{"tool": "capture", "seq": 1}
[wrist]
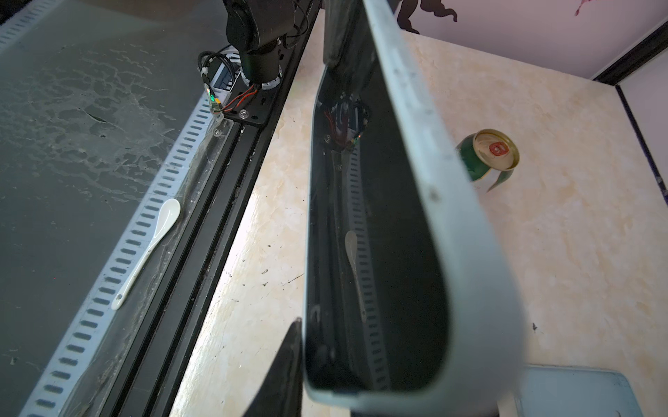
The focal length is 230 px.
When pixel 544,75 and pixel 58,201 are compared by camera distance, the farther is pixel 544,75.
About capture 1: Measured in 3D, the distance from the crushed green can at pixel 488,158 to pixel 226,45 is 18.8 inches.
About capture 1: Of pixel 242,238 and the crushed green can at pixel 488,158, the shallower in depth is the crushed green can at pixel 488,158.
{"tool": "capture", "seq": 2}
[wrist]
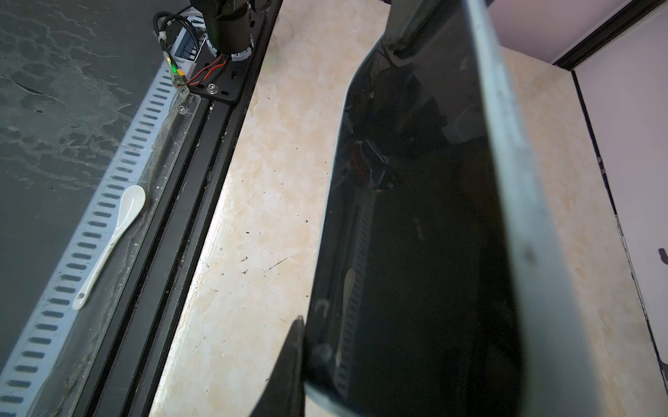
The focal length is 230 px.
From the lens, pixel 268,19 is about 16.7 inches away.
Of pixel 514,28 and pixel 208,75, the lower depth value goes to pixel 208,75.
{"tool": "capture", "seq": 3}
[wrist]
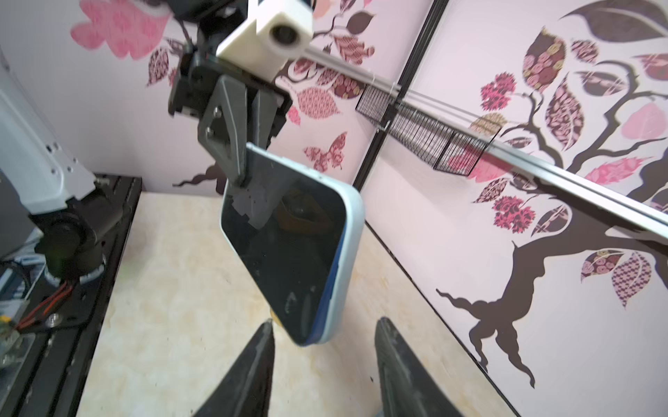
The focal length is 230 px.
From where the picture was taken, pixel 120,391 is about 11.9 inches away.
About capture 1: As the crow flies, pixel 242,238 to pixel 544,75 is 28.1 inches.
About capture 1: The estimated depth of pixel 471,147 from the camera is 10.6 inches.
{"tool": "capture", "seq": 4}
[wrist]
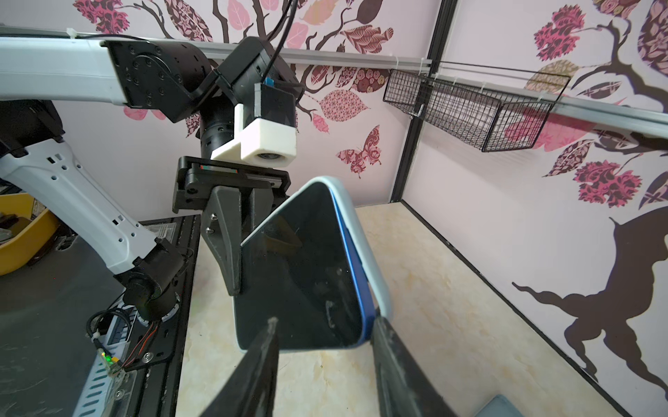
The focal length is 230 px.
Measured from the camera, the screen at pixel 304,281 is 4.9 inches away.
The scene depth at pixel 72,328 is 16.8 inches.
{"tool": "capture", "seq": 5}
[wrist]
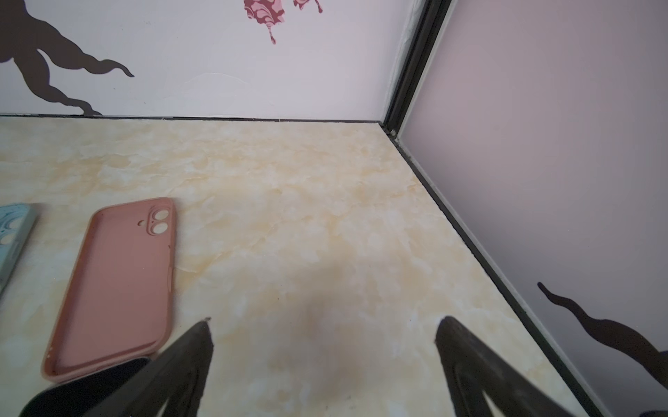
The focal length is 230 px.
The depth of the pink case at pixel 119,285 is 8.1 inches.
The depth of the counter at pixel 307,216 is 11.6 inches.
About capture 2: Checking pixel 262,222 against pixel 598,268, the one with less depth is pixel 262,222.
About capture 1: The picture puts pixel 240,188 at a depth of 13.6 inches.
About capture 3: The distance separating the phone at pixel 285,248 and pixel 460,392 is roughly 22.6 inches.
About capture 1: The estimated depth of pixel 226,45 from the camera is 17.7 inches.
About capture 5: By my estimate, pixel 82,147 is 12.4 inches from the camera.
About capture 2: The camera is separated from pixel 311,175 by 13.5 inches.
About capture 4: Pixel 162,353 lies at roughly 16.1 inches from the camera.
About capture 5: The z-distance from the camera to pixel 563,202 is 10.3 inches.
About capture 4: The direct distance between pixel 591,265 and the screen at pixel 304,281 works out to 25.3 inches.
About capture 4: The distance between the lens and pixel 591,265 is 18.2 inches.
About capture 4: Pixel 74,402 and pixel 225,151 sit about 18.0 inches from each other.
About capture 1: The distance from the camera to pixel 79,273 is 10.6 inches.
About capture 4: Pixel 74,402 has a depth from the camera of 13.6 inches.
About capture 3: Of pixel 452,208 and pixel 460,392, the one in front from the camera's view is pixel 460,392.
